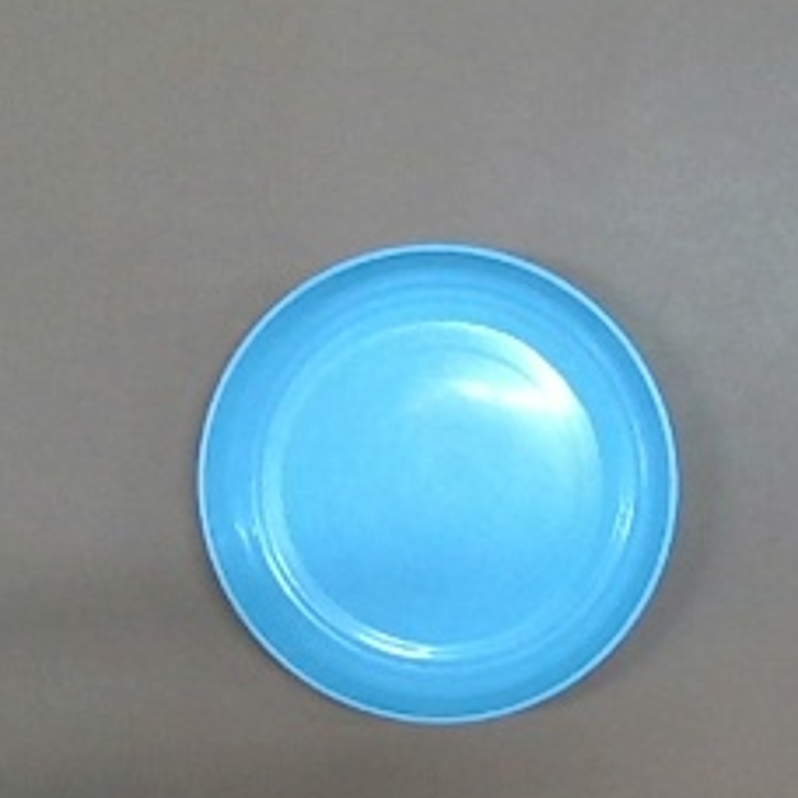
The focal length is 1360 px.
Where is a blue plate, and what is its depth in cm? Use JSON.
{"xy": [435, 449], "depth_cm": 57.3}
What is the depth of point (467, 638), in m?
0.583
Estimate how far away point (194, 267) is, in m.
0.570
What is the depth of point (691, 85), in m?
0.561
